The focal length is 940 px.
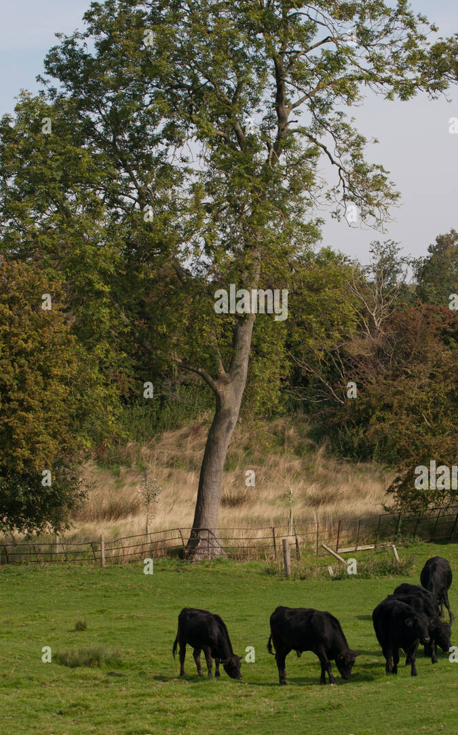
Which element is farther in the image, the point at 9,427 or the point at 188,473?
the point at 188,473

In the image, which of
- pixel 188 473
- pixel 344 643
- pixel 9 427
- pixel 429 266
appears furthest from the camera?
pixel 429 266

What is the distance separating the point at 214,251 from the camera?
3006 cm

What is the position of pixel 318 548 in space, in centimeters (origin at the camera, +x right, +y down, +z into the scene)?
(302, 608, 3170)

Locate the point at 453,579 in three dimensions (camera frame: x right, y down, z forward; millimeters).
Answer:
(6415, 6052, 26854)

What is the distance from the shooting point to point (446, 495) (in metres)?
31.5

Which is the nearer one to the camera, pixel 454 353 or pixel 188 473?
pixel 454 353

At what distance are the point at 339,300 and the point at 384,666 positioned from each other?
59.9 feet

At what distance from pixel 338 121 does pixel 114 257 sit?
991cm

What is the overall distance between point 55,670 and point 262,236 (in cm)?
1758

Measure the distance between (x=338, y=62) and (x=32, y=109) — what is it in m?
10.8

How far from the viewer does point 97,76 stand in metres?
32.9

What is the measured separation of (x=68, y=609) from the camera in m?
23.8

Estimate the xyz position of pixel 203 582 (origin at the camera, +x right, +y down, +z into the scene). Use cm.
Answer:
(-74, 636, 2796)

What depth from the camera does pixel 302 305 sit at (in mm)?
32269

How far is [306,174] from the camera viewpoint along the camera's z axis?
102 ft

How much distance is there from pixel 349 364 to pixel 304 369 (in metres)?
3.08

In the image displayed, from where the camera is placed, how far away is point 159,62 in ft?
98.5

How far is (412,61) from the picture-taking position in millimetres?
32526

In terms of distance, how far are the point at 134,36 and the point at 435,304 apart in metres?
31.9

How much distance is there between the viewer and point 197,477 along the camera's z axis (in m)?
42.8

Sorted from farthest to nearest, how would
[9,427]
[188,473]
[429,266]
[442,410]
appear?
1. [429,266]
2. [188,473]
3. [442,410]
4. [9,427]

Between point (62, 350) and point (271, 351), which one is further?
point (271, 351)
